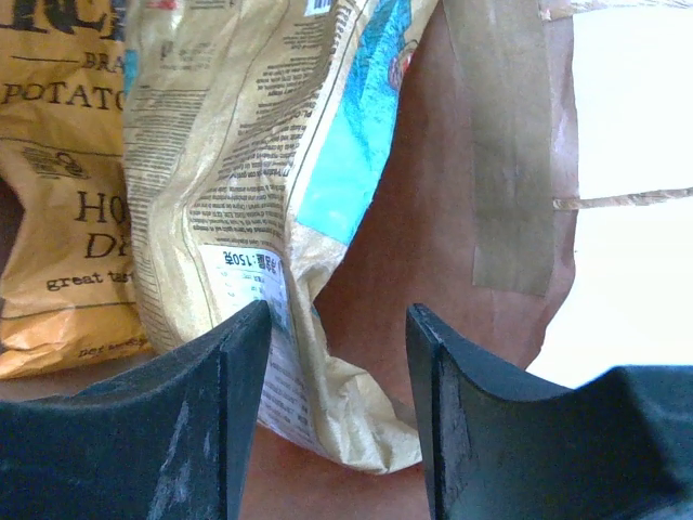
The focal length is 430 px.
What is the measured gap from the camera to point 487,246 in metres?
0.199

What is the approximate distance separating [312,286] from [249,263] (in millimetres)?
24

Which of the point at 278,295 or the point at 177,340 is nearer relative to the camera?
the point at 278,295

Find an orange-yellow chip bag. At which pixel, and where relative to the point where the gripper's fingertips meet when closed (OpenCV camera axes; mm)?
(60, 249), offset (-148, -21, 66)

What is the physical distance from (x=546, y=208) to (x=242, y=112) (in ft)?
0.414

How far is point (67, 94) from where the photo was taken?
8.33 inches

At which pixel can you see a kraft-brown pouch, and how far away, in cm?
[249, 163], 13.5 cm

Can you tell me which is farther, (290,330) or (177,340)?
(177,340)

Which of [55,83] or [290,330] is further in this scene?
[55,83]

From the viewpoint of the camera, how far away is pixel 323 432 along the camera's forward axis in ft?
0.428

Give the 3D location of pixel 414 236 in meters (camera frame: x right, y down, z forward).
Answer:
(0.031, -0.011, 0.225)

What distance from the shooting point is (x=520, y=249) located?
187 mm

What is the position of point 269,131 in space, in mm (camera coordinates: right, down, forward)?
(-27, -40, 136)

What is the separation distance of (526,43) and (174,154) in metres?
0.146

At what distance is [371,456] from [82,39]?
233 mm

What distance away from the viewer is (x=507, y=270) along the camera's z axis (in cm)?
19.1

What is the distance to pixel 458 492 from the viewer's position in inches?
2.76

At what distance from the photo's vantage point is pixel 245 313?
12.5 cm

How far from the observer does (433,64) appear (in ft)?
0.633
